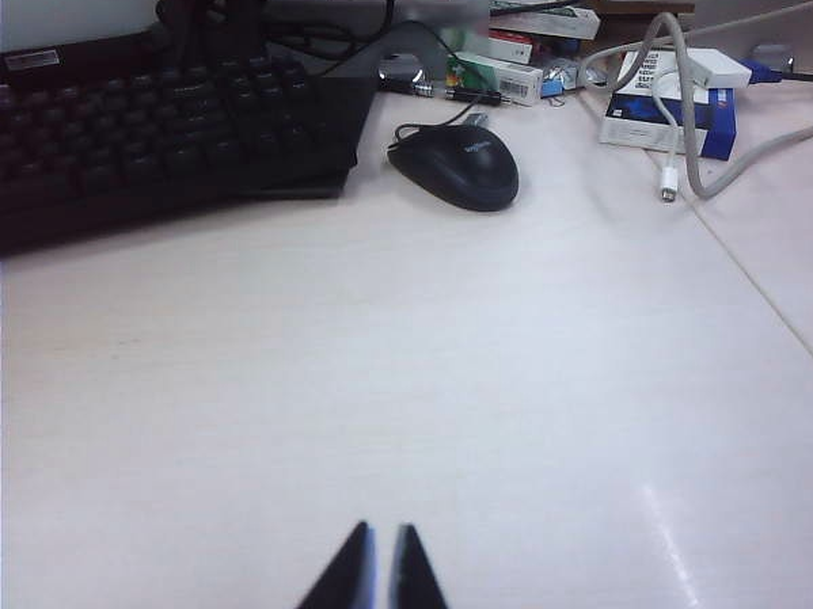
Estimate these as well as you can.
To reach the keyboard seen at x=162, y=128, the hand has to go left.
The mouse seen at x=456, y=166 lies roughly thirty-three centimetres from the fingertips.
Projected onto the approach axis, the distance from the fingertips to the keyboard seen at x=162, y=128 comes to thirty-four centimetres.
